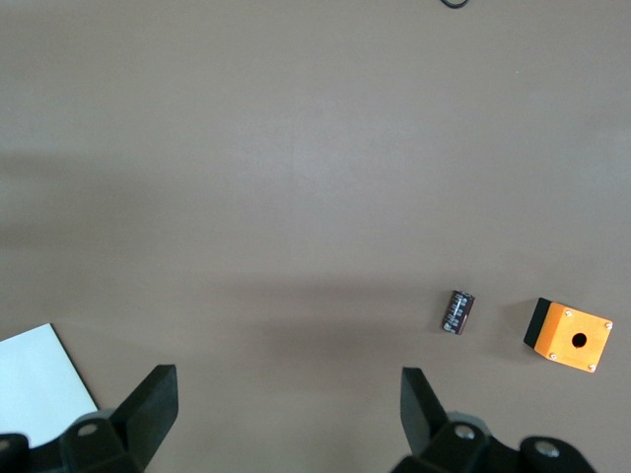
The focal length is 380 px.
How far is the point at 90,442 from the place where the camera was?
4.10 inches

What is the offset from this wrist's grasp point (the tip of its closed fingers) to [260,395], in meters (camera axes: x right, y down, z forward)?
(-0.080, 0.191, 0.442)

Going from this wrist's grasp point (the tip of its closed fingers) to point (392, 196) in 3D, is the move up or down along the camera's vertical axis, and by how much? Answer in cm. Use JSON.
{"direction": "up", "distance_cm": 12.2}

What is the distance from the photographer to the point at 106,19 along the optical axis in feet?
1.837

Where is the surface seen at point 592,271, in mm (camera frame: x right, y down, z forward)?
(420, 51, 580)

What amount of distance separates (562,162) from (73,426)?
654 millimetres

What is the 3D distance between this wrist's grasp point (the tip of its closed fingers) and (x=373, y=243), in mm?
432

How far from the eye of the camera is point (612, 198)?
0.570 meters

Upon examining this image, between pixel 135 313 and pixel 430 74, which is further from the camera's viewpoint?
pixel 135 313

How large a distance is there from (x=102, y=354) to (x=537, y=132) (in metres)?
0.756

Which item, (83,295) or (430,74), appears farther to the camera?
(83,295)

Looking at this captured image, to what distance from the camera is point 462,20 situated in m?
0.552

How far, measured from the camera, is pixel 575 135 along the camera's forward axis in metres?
0.563

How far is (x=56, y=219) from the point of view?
58.7 cm

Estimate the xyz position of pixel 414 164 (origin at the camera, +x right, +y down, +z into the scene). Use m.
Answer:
(0.144, -0.111, 0.571)

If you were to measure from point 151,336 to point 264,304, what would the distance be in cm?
18.8

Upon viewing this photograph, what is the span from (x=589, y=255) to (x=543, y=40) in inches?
12.91

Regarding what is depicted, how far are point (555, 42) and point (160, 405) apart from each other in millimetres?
676

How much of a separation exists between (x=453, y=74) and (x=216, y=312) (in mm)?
507

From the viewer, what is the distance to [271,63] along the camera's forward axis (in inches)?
22.12

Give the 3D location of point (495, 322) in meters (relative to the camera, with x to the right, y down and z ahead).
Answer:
(0.275, 0.132, 0.589)

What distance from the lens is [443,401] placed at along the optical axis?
601mm

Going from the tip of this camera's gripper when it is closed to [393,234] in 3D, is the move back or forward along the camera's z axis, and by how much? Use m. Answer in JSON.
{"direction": "forward", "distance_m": 0.417}

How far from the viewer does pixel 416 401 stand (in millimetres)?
124
